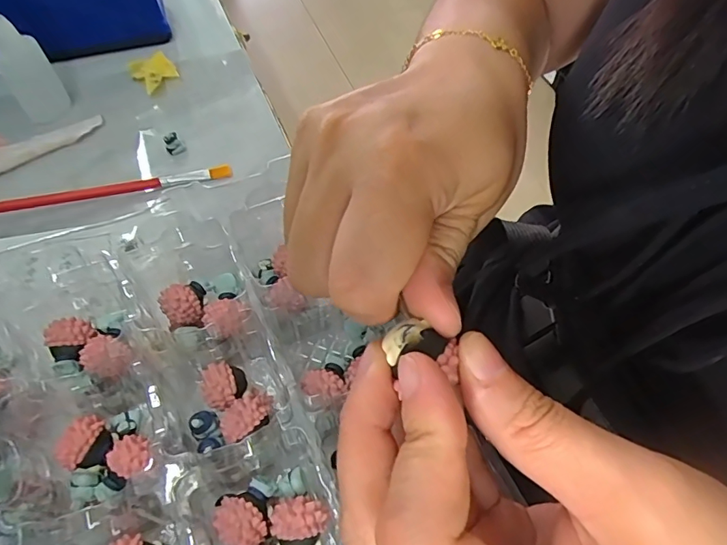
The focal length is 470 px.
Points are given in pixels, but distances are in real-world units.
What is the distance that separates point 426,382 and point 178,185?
258mm

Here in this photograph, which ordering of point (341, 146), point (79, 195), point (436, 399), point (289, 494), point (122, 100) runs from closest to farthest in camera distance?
point (436, 399) < point (341, 146) < point (289, 494) < point (79, 195) < point (122, 100)

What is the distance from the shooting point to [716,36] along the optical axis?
12.5 cm

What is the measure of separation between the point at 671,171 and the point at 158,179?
0.918 ft

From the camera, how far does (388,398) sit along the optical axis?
0.372ft

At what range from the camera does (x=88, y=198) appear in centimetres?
29.4

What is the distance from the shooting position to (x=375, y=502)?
0.336ft

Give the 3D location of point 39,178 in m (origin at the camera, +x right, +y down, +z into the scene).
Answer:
(-0.213, -0.062, 0.310)

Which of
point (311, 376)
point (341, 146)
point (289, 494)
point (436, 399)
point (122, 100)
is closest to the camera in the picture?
point (436, 399)

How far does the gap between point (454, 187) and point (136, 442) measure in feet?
0.504

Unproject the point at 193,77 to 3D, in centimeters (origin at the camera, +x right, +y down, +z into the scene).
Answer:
(-13.8, -15.8, 38.1)

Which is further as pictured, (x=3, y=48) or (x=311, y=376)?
(x=3, y=48)

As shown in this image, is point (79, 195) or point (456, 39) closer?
point (456, 39)

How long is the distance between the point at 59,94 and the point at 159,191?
13.3cm

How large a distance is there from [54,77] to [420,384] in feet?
1.261

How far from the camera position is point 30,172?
311 millimetres

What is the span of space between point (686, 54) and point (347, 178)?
0.334 feet

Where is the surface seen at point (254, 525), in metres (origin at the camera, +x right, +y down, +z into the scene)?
(-0.039, 0.090, 0.168)

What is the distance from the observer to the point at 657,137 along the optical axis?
14.0 cm

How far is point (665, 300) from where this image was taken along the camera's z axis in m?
0.137

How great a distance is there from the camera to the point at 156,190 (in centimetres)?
30.4

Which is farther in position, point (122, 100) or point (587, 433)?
point (122, 100)

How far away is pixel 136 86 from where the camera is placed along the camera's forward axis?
369 millimetres
